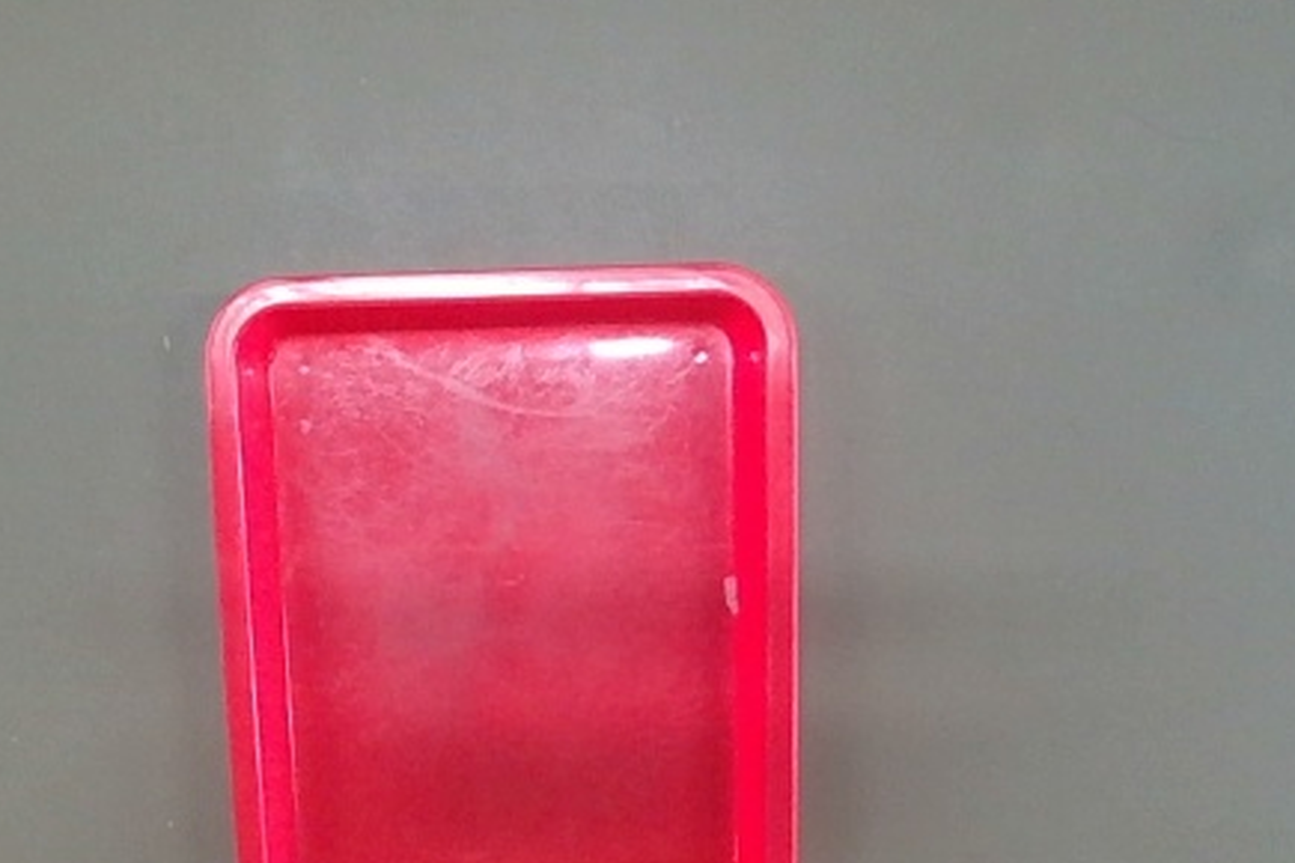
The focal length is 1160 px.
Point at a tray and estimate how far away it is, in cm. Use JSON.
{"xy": [492, 641], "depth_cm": 56.0}
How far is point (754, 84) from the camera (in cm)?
52.6
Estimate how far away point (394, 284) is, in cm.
52.1
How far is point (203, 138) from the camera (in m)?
0.532
